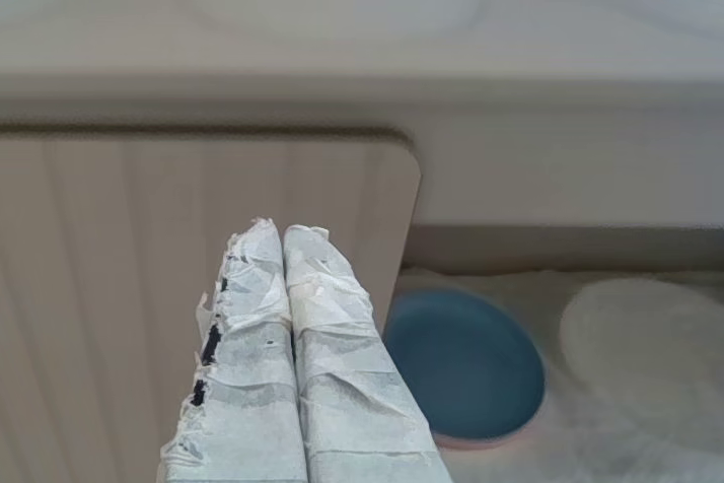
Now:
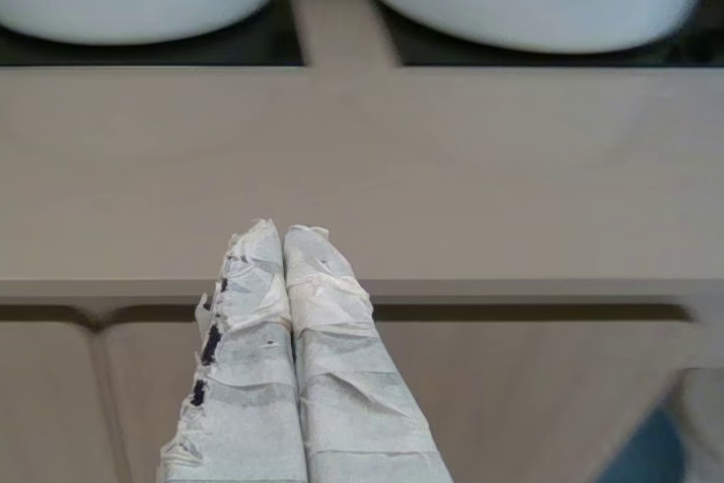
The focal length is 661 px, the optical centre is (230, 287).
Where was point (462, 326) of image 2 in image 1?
[107, 138]
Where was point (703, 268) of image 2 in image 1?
[391, 62]
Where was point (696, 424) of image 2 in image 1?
[568, 353]
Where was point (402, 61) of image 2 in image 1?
out of view
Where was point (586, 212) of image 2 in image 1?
[285, 16]
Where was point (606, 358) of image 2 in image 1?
[305, 191]
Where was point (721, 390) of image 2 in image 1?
[604, 319]
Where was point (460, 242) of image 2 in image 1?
[110, 39]
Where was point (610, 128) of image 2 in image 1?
out of view
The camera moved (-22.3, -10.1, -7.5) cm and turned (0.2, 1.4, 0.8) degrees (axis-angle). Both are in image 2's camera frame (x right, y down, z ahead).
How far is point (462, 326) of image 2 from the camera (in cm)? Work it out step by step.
Same point in image 1: (107, 138)
Lens distortion: small
Corrected for the turn = (107, 138) rotated by (-0.2, -1.4, -0.8) degrees = (88, 142)
Disparity in x = 88 − 462 = -374 px
Pixels from centre = 88 − 230 = -142 px
Depth = (focal length × move right − pixels from centre × move ahead) / disparity = (661 × (-22.3) − (-142) × (-7.5)) / (-374) = (-14740.3 − 1065) / (-374) = -15805.3 / (-374) = 42.3 cm
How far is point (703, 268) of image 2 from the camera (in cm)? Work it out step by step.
Same point in image 1: (391, 62)
Lens distortion: small
Corrected for the turn = (391, 62) rotated by (-0.2, -1.4, -0.8) degrees = (371, 64)
Disparity in x = 371 − 703 = -332 px
Pixels from centre = 371 − 230 = 141 px
Depth = (focal length × move right − pixels from centre × move ahead) / disparity = (661 × (-22.3) − 141 × (-7.5)) / (-332) = (-14740.3 − (-1057.5)) / (-332) = -13682.8 / (-332) = 41.2 cm
